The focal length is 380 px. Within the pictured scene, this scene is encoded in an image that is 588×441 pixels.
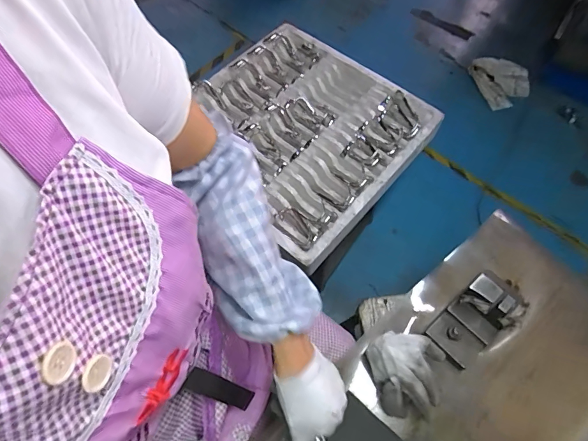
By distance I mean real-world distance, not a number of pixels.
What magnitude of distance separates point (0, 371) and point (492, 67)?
2.274m

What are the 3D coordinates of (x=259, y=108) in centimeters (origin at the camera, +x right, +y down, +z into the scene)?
(-9.3, -29.9, 102.0)

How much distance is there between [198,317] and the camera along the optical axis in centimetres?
31.0

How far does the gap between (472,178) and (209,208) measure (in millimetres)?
1377

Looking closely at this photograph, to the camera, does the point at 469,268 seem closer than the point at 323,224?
Yes

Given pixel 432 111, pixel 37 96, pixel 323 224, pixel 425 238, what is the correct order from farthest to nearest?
pixel 425 238 > pixel 432 111 > pixel 323 224 > pixel 37 96

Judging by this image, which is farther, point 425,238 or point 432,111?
point 425,238

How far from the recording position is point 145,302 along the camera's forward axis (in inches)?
9.41

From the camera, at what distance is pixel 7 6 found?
179mm

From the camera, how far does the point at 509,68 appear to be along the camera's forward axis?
1936 millimetres

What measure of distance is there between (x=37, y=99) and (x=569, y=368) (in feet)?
2.111

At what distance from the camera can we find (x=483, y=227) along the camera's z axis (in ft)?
1.933

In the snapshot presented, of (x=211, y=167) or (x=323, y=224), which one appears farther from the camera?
(x=323, y=224)

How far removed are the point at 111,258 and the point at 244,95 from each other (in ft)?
2.891

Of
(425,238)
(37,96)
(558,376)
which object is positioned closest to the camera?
(37,96)

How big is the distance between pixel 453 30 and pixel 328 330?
2118 millimetres

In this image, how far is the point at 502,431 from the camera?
1.514 ft

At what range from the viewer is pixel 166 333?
258 mm

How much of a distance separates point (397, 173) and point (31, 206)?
84.0 cm

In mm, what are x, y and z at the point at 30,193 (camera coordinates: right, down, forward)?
(-132, -14, 191)

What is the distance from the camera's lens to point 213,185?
1.260 ft

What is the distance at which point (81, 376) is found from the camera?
0.196m

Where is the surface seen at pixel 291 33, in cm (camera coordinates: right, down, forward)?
(-0.9, -56.0, 114.4)
